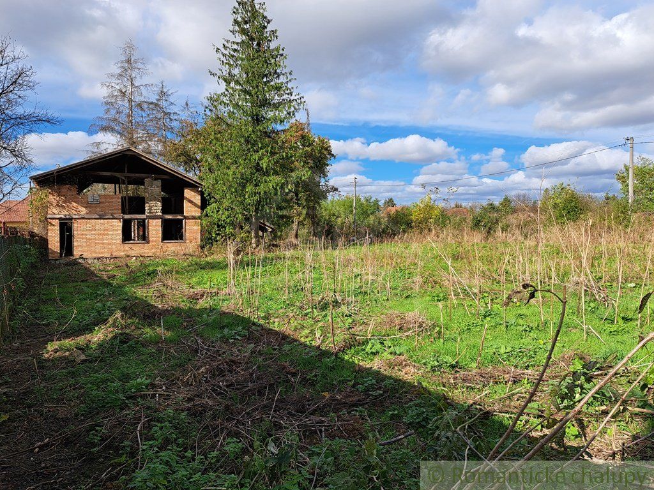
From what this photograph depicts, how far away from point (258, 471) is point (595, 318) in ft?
20.4

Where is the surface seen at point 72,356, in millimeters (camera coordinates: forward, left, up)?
(5691, 3746, -1650)

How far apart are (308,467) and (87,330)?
5.84 m

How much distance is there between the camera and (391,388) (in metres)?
4.49

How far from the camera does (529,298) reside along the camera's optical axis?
1.58m

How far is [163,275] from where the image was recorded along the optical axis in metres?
12.4

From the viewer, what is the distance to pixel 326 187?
27.6m

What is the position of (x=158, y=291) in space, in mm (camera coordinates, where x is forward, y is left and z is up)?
(9828, 4277, -1193)

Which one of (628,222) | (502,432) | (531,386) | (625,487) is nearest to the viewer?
(625,487)

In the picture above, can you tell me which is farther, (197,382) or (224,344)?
(224,344)

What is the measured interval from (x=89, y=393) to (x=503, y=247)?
10.9 meters

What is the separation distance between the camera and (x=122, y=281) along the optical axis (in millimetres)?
12023

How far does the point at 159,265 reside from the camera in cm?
1506

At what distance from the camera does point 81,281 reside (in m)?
12.1

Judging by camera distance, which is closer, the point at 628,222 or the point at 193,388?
the point at 193,388

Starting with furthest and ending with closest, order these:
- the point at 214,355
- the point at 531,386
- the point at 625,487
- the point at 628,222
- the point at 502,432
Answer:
the point at 628,222, the point at 214,355, the point at 531,386, the point at 502,432, the point at 625,487

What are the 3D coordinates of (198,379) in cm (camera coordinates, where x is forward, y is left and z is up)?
(480, 160, -167)

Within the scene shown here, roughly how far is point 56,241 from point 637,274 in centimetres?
2069

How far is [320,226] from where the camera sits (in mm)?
28609

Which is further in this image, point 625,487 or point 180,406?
point 180,406

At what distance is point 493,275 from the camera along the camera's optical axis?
30.5ft

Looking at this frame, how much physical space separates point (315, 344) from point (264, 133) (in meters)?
14.0

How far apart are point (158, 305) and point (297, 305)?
3.29 m
